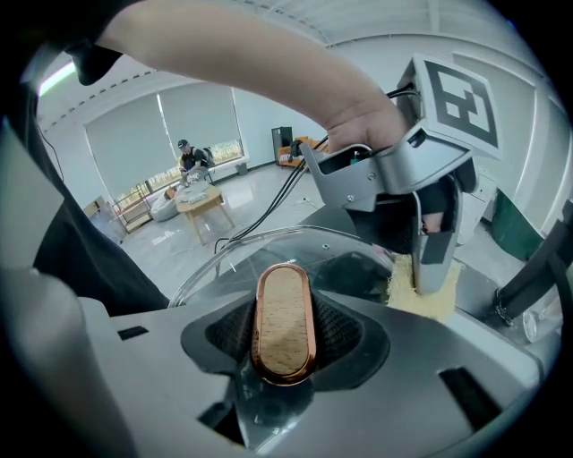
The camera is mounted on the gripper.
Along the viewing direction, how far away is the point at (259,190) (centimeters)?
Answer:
Around 240.2 cm
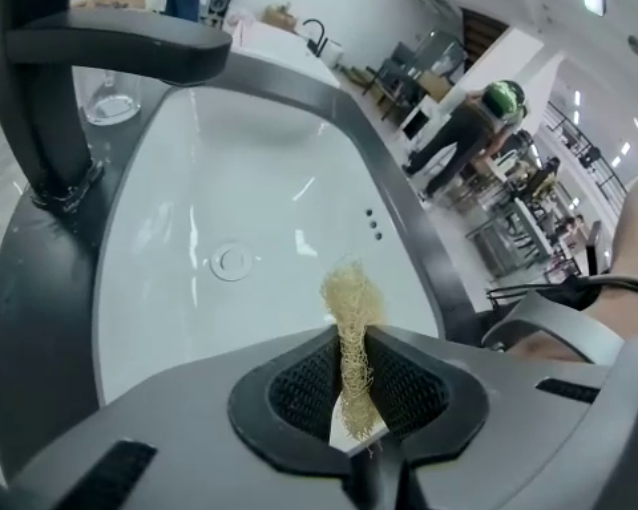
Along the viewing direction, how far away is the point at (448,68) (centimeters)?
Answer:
Around 241.3 cm
